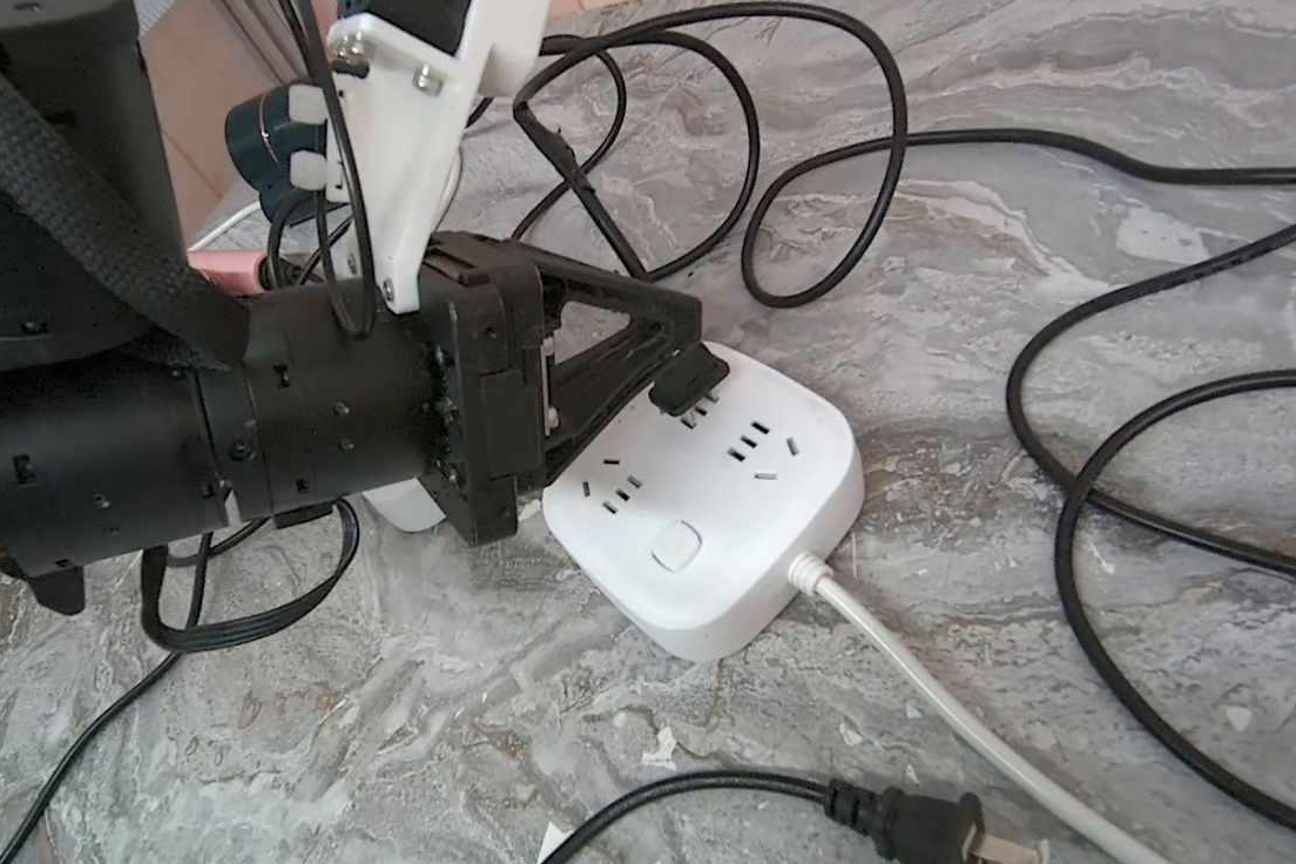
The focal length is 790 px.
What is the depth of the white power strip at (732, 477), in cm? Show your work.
Physical span ≈ 10.0 cm
Opposite edges: (611, 603), (815, 393)
Span in pixels = √((815 - 611)² + (603 - 393)²) = 293 px
Depth = focal length × physical span / span in pixels = 790 × 10.0 / 293 = 27.0 cm
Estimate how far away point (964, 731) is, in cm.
22.8
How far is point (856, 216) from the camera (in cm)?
35.7
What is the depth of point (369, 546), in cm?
39.1
